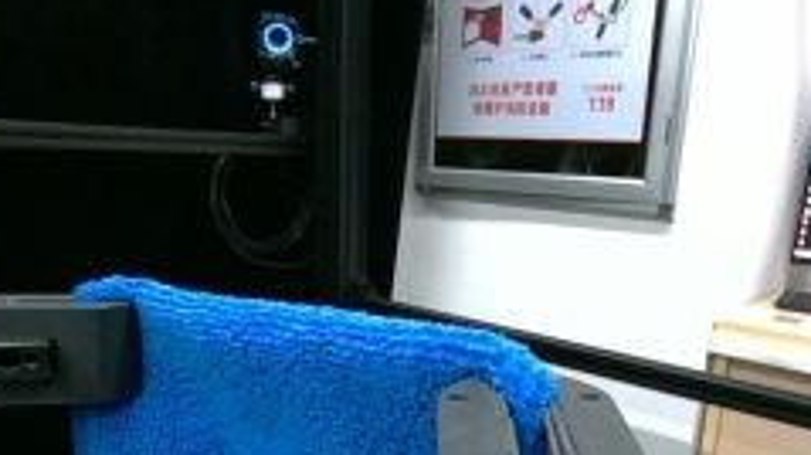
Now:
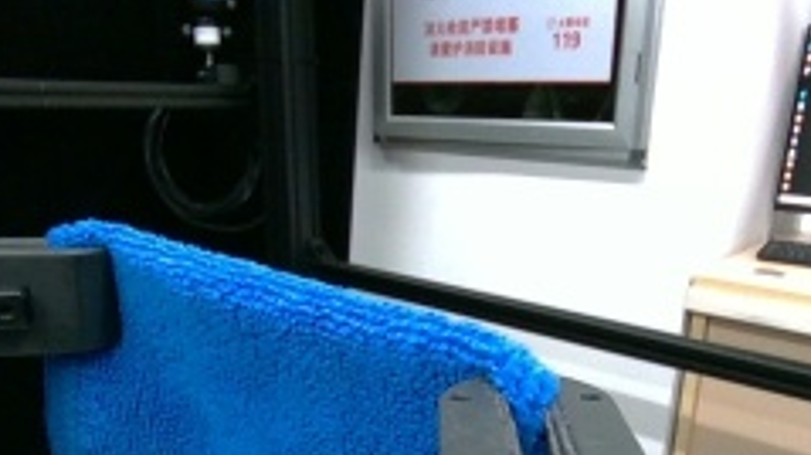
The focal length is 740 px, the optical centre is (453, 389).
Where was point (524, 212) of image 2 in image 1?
[556, 258]
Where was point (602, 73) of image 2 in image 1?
[633, 133]
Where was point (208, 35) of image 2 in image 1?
[273, 90]
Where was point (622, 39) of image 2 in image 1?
[653, 103]
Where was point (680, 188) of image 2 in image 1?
[704, 240]
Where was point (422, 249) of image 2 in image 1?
[460, 290]
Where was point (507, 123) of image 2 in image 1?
[542, 177]
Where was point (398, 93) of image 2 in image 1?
[441, 146]
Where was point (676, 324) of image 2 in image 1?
[700, 366]
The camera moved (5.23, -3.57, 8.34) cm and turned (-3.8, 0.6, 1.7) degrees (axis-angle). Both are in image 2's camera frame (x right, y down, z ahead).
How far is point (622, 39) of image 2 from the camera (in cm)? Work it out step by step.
In image 1: (653, 103)
Lens distortion: small
Corrected for the turn = (653, 103) rotated by (3.8, -0.6, -1.7) degrees = (641, 40)
Disparity in x = 641 - 622 = 19 px
Pixels from centre = 641 - 453 = 188 px
Depth = (focal length * move right - pixels from centre * move ahead) / disparity = (740 * 5.23 - 188 * 8.34) / 19 = (3870.2 - 1567.92) / 19 = 2302.28 / 19 = 121.2 cm
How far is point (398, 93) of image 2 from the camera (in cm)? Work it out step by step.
In image 1: (441, 146)
Lens distortion: small
Corrected for the turn = (441, 146) rotated by (3.8, -0.6, -1.7) degrees = (425, 91)
Disparity in x = 425 - 398 = 27 px
Pixels from centre = 425 - 453 = -28 px
Depth = (focal length * move right - pixels from centre * move ahead) / disparity = (740 * 5.23 - (-28) * 8.34) / 27 = (3870.2 - (-233.52)) / 27 = 4103.72 / 27 = 152.0 cm
